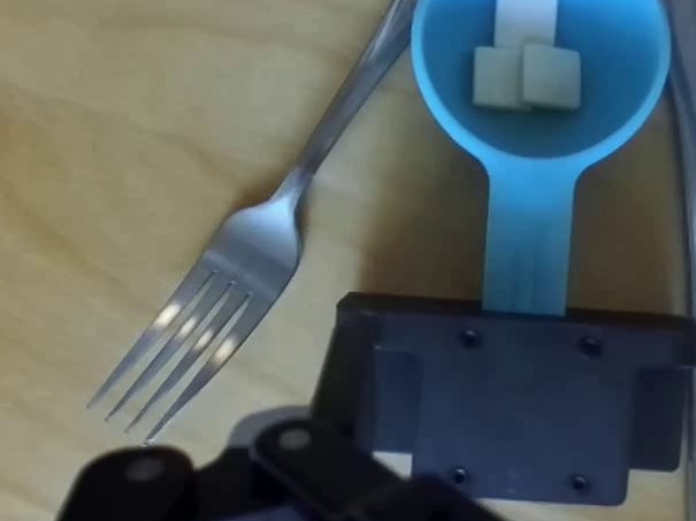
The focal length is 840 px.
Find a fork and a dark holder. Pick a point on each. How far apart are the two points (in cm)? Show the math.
Fork: at (224, 297), depth ~ 25.3 cm
Dark holder: at (530, 403), depth ~ 20.5 cm
Offset across the image ~ 9.0 cm
Depth offset = 25.3 - 20.5 = 4.8 cm
Total distance = sqrt(offset across the image**2 + depth offset**2) = sqrt(9.0**2 + 4.8**2) = 10.2 cm
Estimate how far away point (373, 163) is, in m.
0.259
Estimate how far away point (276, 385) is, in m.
0.252
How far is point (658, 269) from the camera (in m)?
0.257
